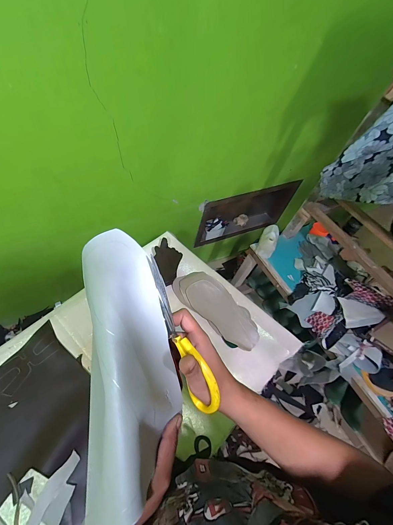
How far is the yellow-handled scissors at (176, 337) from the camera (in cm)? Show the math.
Edges: (151, 253), (211, 414)
Real size parallel to the image plane ≈ 22.0 cm
Size in pixels = √((211 - 151)² + (414 - 253)²) = 172 px
Focal length ≈ 250 px
Distance = focal length · real size / size in pixels = 250 · 22.0 / 172 = 32.0 cm
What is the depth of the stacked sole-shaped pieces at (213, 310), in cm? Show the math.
Edges: (176, 278), (254, 347)
Real size parallel to the image plane ≈ 34.6 cm
Size in pixels = √((254 - 176)² + (347 - 278)²) = 104 px
Distance = focal length · real size / size in pixels = 250 · 34.6 / 104 = 83.2 cm
